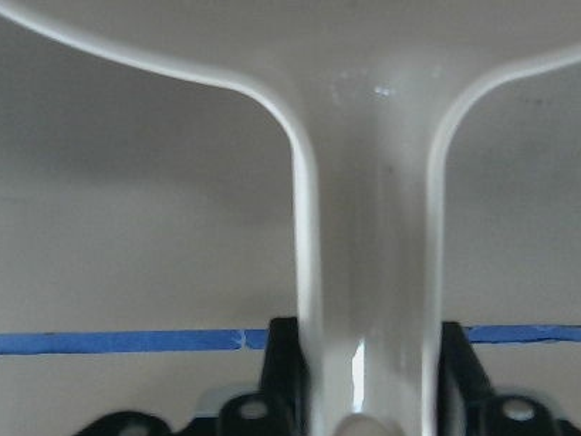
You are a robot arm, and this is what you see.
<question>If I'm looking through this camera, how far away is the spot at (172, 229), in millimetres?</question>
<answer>Approximately 209 millimetres.</answer>
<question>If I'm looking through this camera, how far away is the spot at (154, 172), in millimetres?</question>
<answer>Approximately 201 millimetres.</answer>
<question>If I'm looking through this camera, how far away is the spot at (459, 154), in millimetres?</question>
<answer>Approximately 206 millimetres.</answer>
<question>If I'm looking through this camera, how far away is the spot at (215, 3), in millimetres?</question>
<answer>Approximately 162 millimetres.</answer>
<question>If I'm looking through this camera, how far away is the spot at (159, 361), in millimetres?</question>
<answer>Approximately 229 millimetres.</answer>
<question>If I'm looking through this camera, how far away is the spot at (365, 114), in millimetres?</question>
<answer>Approximately 145 millimetres.</answer>
